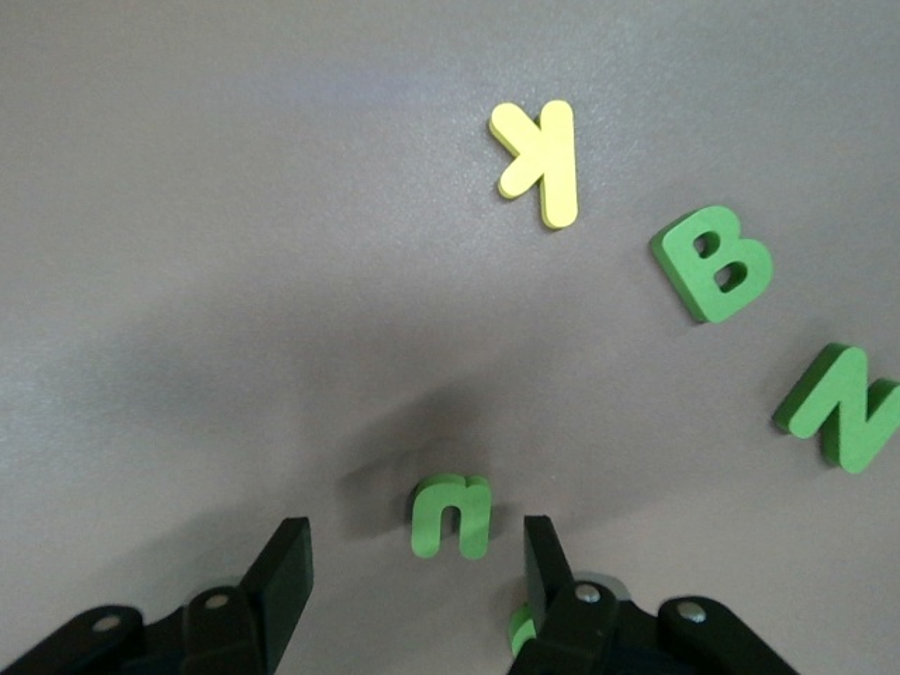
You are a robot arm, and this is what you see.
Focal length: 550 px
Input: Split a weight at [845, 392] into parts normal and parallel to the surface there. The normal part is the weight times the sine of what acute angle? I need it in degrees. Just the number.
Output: 88
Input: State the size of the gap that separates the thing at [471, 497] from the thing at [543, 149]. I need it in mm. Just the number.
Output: 75
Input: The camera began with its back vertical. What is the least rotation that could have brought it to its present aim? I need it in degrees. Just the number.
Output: 81
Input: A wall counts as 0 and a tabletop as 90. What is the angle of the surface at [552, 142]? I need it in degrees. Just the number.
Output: 89
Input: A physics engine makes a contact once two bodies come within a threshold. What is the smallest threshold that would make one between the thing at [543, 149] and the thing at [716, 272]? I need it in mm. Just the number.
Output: 23
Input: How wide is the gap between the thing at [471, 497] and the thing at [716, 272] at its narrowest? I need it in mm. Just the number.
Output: 77
